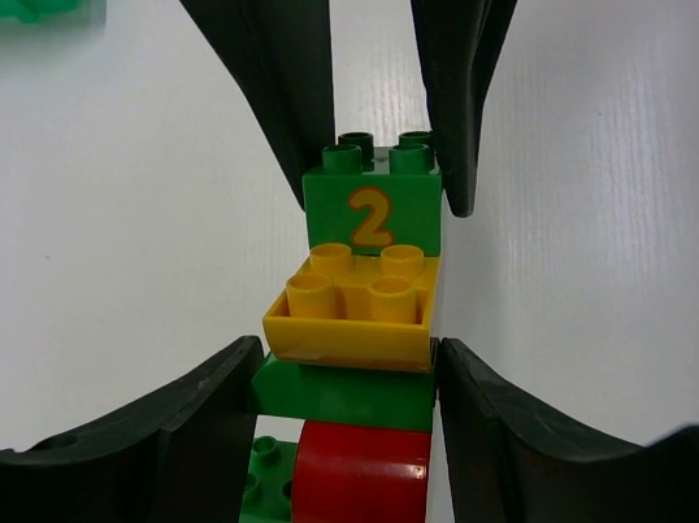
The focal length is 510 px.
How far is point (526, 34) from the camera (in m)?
0.336
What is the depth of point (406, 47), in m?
0.345
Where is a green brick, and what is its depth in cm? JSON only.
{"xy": [266, 496], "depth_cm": 15.0}
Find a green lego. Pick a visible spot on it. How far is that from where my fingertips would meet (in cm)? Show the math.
Where the fingertips would meet: pixel (347, 350), depth ~ 14.9 cm
Green lego: pixel (373, 197), depth ~ 11.7 cm
Ahead = object depth - fingertip depth = 11.7 - 14.9 = -3.2 cm
Right of the fingertips ~ 0.7 cm
Down from the fingertips ~ -3.9 cm
Straight-line distance = sqrt(ahead**2 + right**2 + down**2) = sqrt((-3.2)**2 + 0.7**2 + (-3.9)**2) = 5.1 cm
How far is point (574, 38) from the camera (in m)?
0.332
